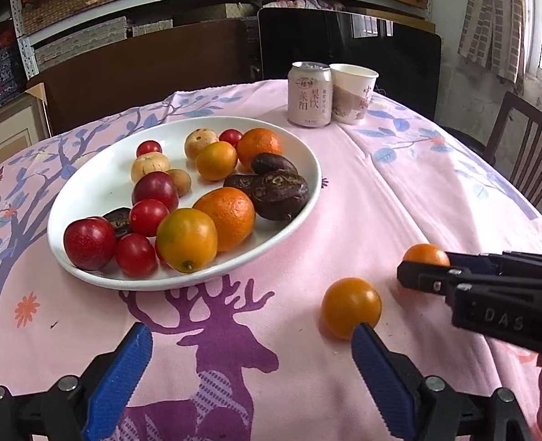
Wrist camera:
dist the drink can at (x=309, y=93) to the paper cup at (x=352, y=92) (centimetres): 6.5
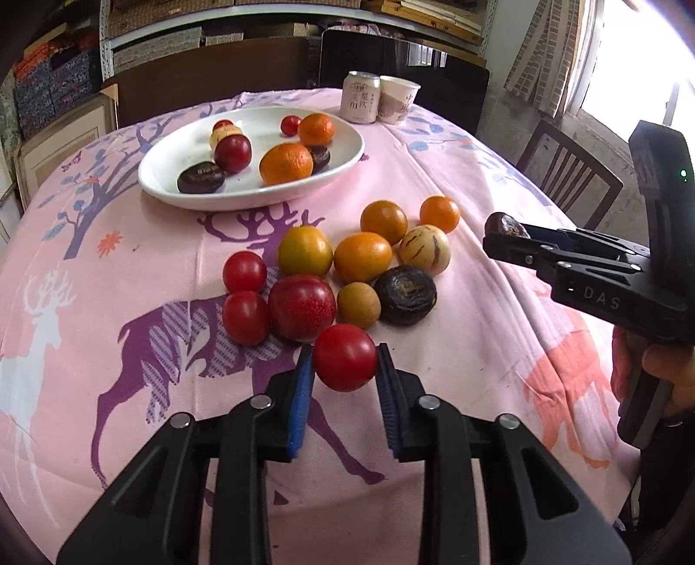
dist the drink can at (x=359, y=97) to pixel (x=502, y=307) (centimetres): 37.5
